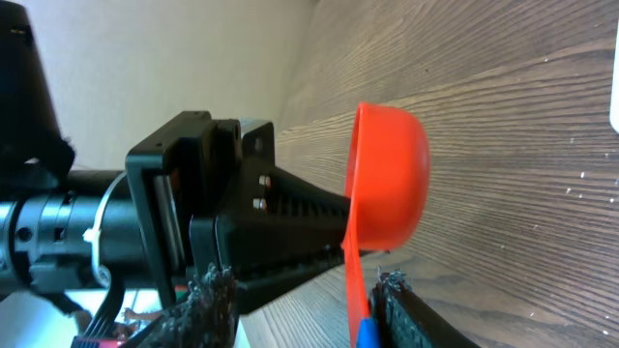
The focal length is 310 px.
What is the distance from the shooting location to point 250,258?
11.8 centimetres

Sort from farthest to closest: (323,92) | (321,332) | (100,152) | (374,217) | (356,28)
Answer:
(100,152)
(323,92)
(356,28)
(321,332)
(374,217)

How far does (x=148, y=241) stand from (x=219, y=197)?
3.0 cm

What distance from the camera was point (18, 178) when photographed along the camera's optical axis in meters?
0.13

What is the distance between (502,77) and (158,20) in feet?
2.30

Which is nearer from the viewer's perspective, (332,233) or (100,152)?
(332,233)

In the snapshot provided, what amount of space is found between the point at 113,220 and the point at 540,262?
0.724 feet

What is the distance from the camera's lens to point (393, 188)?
11.4cm

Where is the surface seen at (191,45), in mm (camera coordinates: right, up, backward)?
(-264, 289, -712)

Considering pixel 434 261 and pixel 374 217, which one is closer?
pixel 374 217

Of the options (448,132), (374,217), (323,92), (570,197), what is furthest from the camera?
(323,92)

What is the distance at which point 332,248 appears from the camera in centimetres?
13.6

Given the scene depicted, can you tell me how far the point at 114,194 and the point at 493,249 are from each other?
222mm

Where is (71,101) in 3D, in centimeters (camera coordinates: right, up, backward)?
(-47.4, 14.4, -62.6)

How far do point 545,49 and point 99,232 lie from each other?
0.28 metres

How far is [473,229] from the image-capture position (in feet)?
0.74

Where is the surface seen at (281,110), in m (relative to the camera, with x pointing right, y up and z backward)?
(-0.064, 0.159, -0.809)

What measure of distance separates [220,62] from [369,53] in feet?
1.37

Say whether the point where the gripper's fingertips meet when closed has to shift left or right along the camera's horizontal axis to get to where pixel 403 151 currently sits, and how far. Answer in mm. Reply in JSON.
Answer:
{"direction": "right", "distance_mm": 36}

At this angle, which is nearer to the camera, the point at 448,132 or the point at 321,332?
the point at 448,132

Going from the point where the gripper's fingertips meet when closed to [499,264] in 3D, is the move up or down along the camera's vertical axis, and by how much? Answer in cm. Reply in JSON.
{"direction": "down", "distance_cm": 2.5}

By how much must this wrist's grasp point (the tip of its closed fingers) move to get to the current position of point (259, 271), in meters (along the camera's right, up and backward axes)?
(-0.019, -0.005, -0.033)

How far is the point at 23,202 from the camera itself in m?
0.12

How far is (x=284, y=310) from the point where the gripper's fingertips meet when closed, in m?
0.41

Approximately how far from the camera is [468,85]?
0.27 metres

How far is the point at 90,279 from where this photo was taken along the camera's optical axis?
12.4 centimetres

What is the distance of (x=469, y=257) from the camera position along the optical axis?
0.22m
